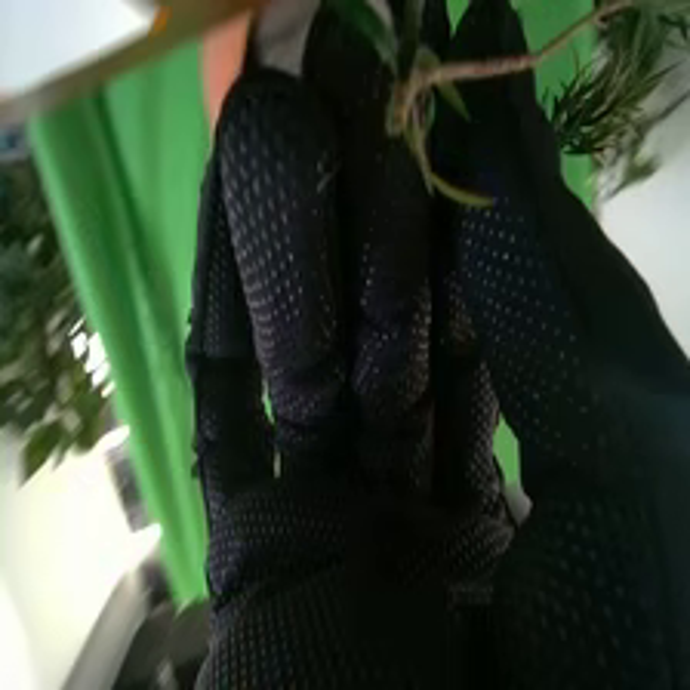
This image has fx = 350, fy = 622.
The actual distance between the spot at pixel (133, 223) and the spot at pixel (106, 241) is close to 0.11m.
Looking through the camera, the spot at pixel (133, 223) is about 1.31m away.
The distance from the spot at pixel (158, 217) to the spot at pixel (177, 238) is 0.08m.
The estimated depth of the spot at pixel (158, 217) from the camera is 1.30m.
